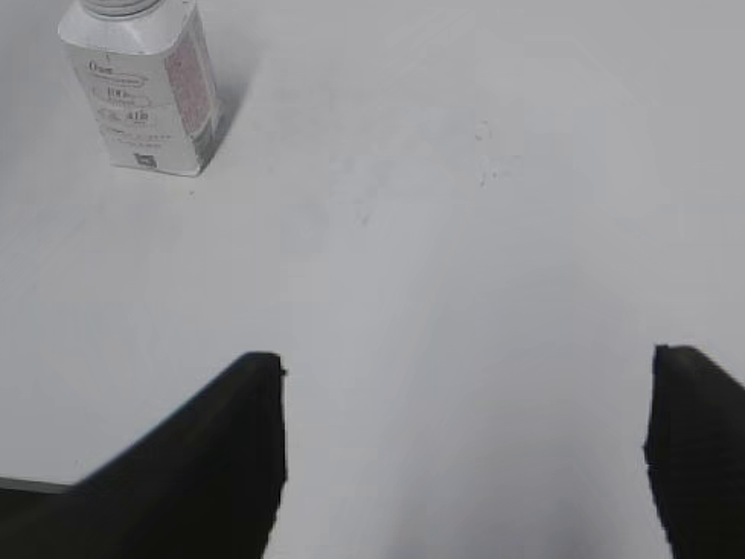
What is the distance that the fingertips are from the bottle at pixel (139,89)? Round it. Distance is 13 in.
